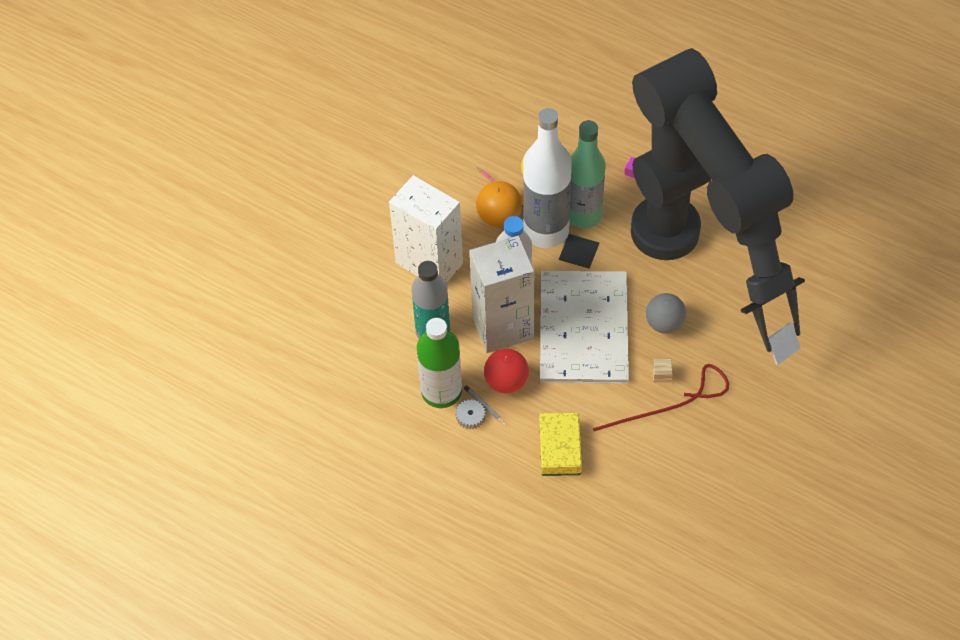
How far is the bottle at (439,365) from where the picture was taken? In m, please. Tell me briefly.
Looks like 2.64 meters.
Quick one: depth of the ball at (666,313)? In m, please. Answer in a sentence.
I'd estimate 2.76 meters.
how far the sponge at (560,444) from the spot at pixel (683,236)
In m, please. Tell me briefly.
Best guess: 0.43 meters.
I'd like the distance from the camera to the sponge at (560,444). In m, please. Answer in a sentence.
The camera is 2.68 meters from the sponge at (560,444).
